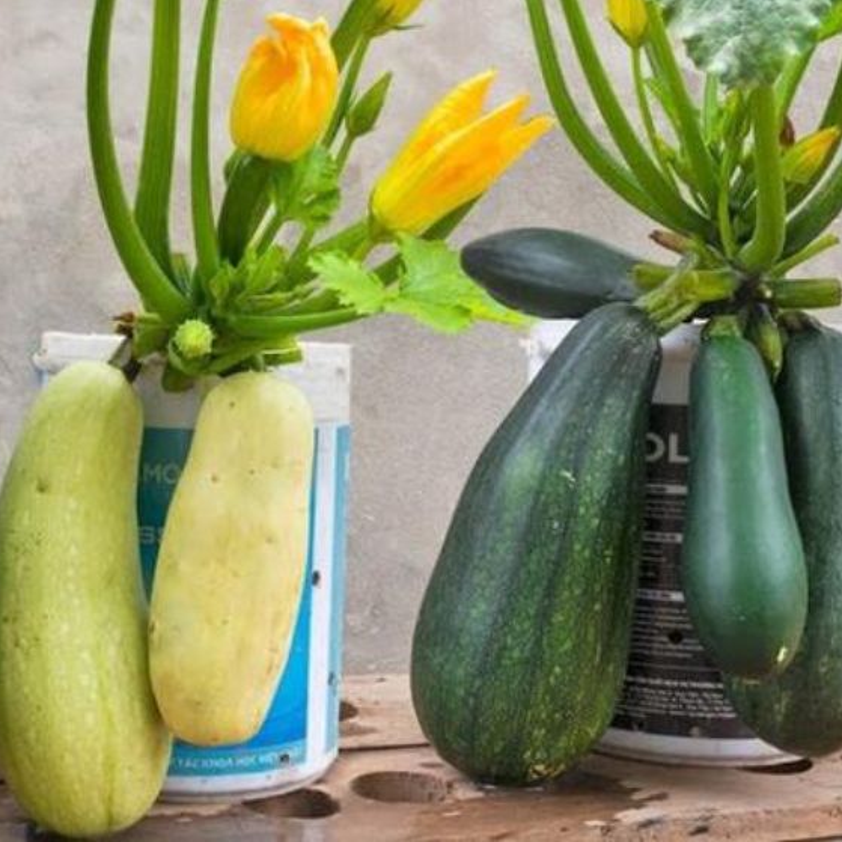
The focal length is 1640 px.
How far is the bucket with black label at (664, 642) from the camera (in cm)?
77.8
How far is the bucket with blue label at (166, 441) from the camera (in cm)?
73.8
